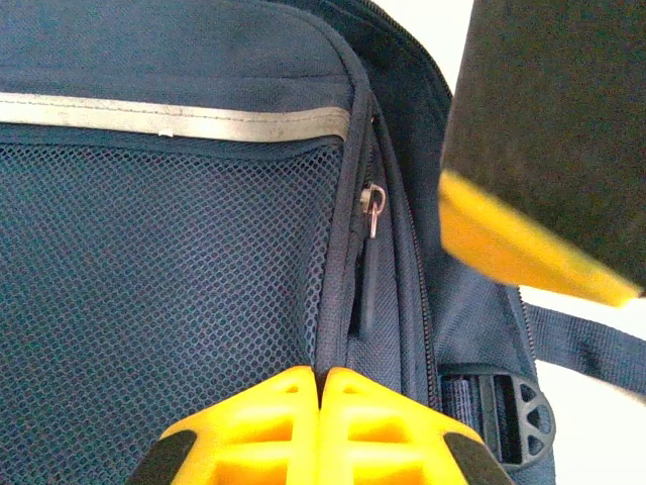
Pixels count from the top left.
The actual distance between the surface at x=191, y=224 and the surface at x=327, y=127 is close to 5.5 centimetres.
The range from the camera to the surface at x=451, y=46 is 23.2 centimetres.
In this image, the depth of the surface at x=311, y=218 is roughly 12.1 centimetres.
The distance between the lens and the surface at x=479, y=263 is 7.8 centimetres.
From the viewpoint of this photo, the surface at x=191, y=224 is 13.0 centimetres away.
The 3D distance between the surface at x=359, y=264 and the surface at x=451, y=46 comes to 17.7 centimetres.
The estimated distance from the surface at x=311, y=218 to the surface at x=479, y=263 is 5.6 centimetres.
